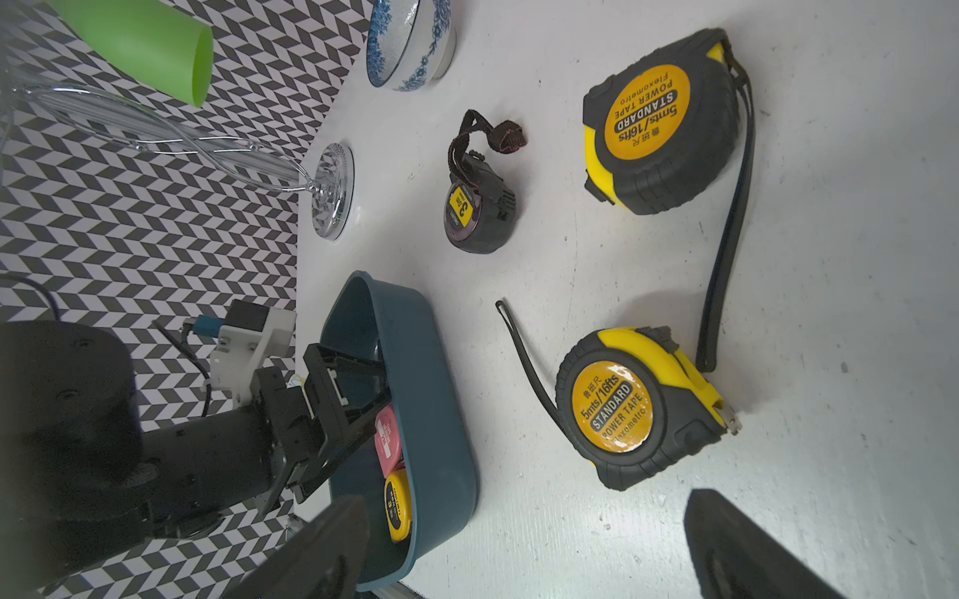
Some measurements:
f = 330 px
(1) The black-and-yellow tape measure at pixel (622, 409) — left of the gripper or not?
Solution: no
(2) Would a 7.9 centimeters advance of the TCP along its approach vector fall short of the black-and-yellow tape measure at pixel (622, 409)?
Solution: no
